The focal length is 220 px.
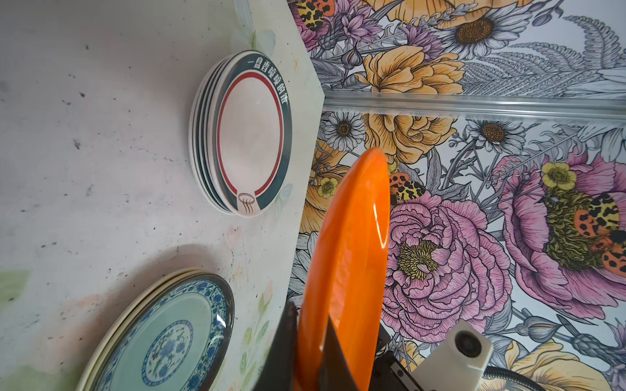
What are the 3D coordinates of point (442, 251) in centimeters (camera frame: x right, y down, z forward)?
(31.7, 12.8, 56.7)

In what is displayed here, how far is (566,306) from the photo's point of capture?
1.625 feet

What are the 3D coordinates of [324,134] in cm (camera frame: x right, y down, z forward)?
(3.4, -17.6, 68.2)

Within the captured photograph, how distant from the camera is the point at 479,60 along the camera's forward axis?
43.9 centimetres

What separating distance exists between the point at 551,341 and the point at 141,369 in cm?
72.6

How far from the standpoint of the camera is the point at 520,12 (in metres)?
0.33

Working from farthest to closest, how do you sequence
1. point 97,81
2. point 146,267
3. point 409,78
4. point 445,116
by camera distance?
point 445,116 → point 409,78 → point 146,267 → point 97,81

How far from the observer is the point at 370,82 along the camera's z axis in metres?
0.57

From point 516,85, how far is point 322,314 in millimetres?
652

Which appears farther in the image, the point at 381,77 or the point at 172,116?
the point at 381,77

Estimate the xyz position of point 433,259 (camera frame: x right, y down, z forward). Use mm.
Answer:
(295, 148, 571)

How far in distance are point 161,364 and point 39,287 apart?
0.436 feet

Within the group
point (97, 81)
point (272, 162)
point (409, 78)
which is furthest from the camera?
point (409, 78)

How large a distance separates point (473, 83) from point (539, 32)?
0.15 meters

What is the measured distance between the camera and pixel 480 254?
21.43 inches

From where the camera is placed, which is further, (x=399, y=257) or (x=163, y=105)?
(x=399, y=257)

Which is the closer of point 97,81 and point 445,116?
point 97,81

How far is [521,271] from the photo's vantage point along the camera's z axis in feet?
1.71

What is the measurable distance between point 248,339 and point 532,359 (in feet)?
1.95

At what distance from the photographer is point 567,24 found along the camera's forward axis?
341 millimetres

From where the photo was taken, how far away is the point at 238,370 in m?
0.41

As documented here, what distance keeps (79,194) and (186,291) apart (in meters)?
0.13

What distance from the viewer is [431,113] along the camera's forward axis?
1.952 ft
